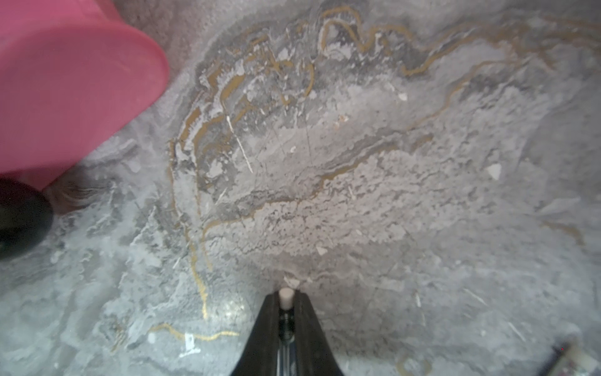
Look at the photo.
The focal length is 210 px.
For this image, determine the depth of the point at (274, 138). Answer in meters. Round it. 0.09
Is the point at (155, 30) less than 0.2 m out from the lens? yes
Figure out whether the point at (250, 342) or the point at (179, 29) is nearer the camera. point at (250, 342)
In three-dimensional space, how far apart are the point at (148, 148) and the point at (250, 342) (meters)? Round it. 0.09
Check whether the distance from the camera to the point at (336, 202) is below 0.06 m. no
Tell me the distance from the viewpoint to the point at (148, 148). Answer in meters. Round it. 0.10
What depth would a depth sensor at the camera report for the point at (381, 256) (meters)? Round it. 0.09
